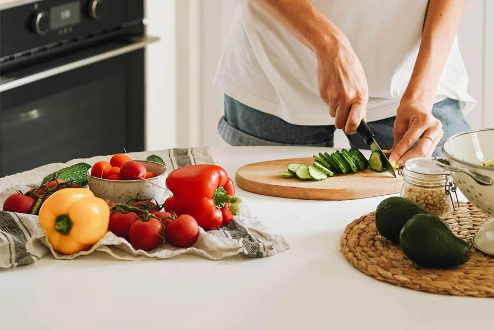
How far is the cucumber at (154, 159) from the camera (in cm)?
192.3
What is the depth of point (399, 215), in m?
1.690
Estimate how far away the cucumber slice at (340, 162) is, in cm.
205.1
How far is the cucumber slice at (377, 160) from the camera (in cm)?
205.4
